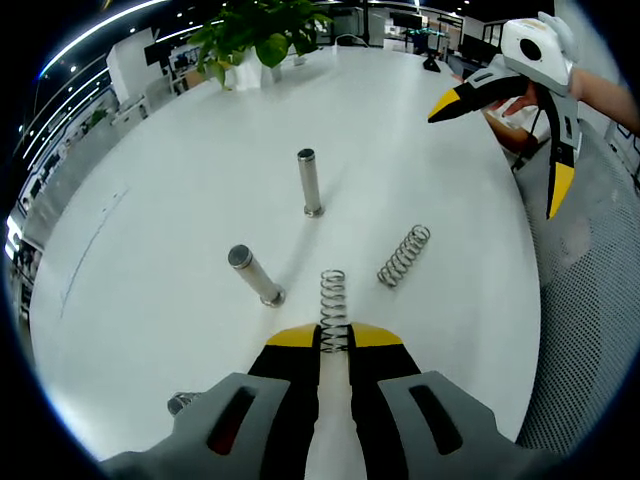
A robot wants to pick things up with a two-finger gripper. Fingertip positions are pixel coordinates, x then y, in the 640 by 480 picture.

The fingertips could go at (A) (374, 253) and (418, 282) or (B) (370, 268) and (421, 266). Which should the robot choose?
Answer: A

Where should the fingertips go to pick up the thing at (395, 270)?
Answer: [[385, 242], [426, 270]]

